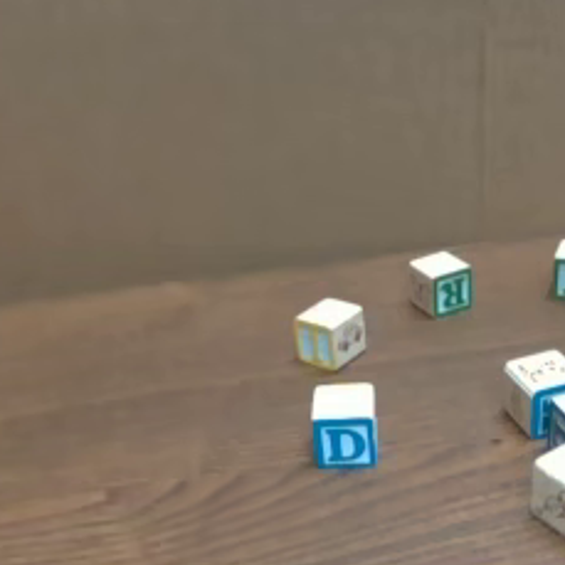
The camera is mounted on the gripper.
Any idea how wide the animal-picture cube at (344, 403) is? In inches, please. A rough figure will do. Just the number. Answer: 1
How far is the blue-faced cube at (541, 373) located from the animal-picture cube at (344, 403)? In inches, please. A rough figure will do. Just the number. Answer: 4
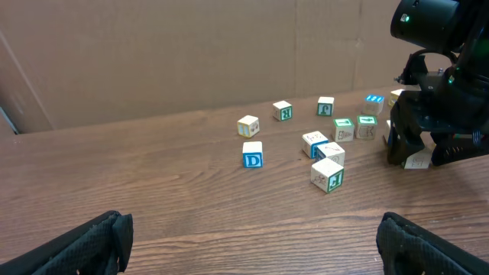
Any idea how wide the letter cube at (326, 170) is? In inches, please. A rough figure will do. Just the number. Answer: 2
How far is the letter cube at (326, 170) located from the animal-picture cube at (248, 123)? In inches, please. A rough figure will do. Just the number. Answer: 7
